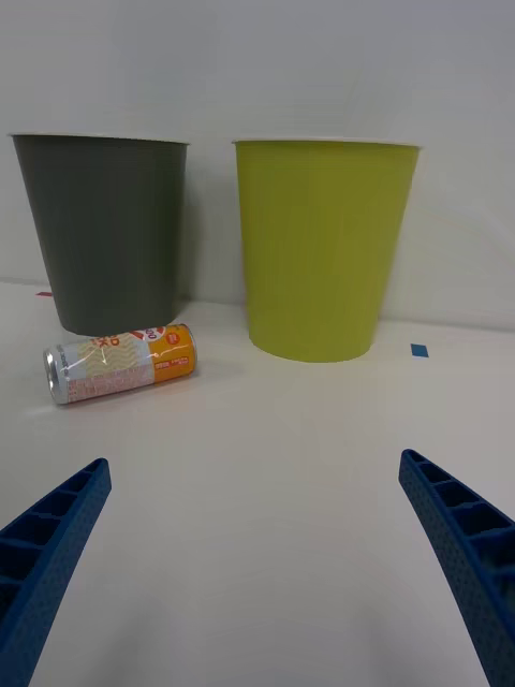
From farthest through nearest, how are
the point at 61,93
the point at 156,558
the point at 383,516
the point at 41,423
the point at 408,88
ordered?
the point at 61,93 > the point at 408,88 > the point at 41,423 > the point at 383,516 > the point at 156,558

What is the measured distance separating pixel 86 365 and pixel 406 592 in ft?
0.963

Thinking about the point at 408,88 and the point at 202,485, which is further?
the point at 408,88

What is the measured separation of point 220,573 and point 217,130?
53.6 centimetres

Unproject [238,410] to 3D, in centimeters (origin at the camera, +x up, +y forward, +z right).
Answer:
(-6.0, 38.2, -1.6)

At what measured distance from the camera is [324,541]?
25.2 cm

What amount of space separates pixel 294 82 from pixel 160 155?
0.206m

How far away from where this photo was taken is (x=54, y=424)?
35.2 cm

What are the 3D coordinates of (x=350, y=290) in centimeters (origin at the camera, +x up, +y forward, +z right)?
(5.7, 44.4, 9.9)

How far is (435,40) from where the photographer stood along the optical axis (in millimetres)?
480

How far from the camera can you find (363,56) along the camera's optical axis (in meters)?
0.499

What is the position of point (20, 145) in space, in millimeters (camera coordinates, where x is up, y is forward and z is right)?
(206, 432, -244)

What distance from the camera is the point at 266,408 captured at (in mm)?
388

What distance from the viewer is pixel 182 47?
0.533 metres

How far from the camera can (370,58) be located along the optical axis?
49.9 centimetres

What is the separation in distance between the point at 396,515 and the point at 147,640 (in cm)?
16.5

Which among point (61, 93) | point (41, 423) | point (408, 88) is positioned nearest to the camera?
point (41, 423)

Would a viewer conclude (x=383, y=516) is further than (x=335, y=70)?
No

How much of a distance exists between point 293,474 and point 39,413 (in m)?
0.226

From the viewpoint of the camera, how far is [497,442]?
0.351 m

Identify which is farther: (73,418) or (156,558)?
(73,418)

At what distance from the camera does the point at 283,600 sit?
21.7cm

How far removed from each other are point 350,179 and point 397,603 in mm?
332
